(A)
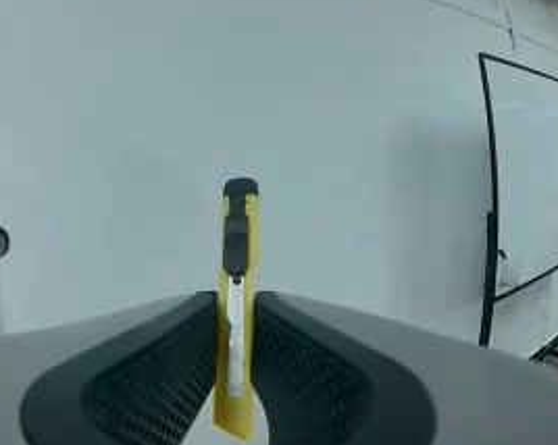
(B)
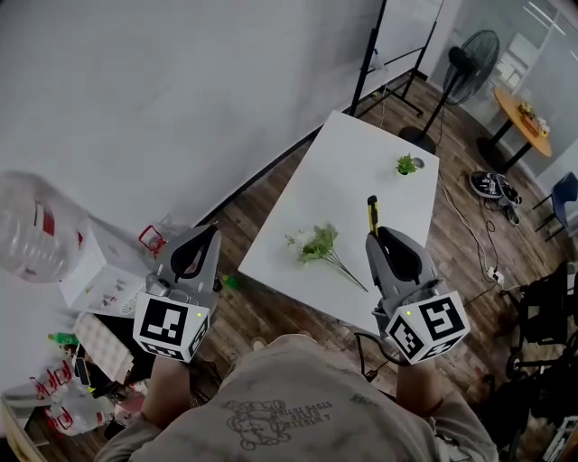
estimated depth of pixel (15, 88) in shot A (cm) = 68.7
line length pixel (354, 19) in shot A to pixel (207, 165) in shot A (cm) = 83.5
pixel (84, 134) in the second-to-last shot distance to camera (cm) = 78.9
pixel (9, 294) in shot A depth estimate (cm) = 76.1
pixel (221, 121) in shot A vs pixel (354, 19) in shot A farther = pixel (354, 19) in shot A
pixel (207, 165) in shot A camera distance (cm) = 93.4
